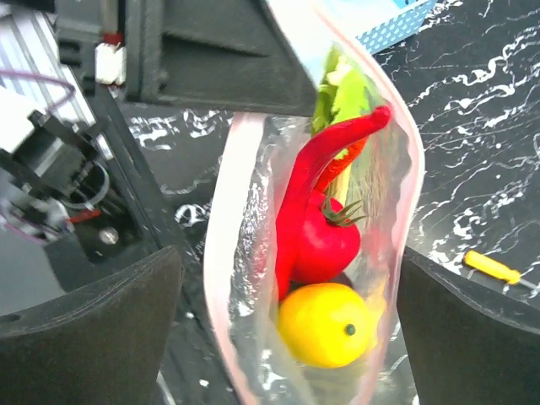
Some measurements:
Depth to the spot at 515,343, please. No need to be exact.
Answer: 64 mm
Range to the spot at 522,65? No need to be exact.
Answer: 552 mm
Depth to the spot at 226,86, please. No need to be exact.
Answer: 145 mm
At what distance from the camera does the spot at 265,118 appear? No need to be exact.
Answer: 163 mm
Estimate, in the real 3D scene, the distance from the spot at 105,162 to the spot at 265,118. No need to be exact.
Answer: 414 mm
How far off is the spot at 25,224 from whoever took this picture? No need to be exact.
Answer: 480 mm
